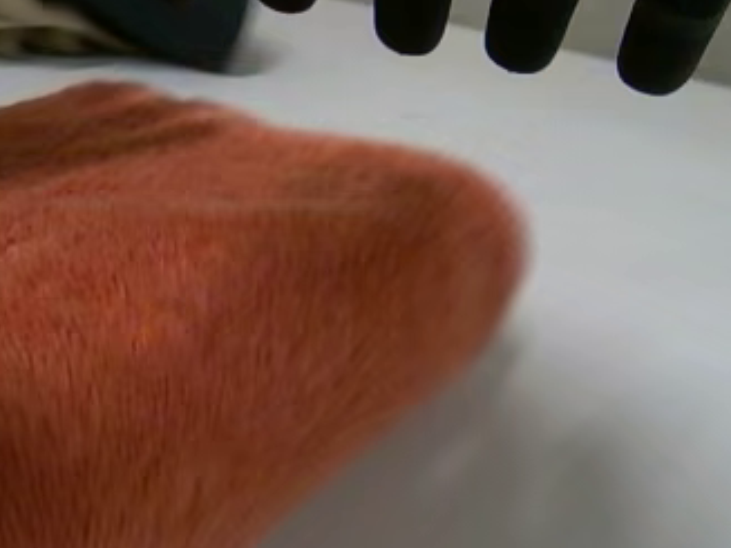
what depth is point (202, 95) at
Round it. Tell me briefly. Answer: The camera is 0.46 m from point (202, 95).
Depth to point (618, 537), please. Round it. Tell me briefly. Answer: Estimated at 0.20 m.
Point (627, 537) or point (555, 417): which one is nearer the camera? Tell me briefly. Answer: point (627, 537)
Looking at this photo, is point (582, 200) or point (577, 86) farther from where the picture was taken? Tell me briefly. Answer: Point (577, 86), it's more distant.
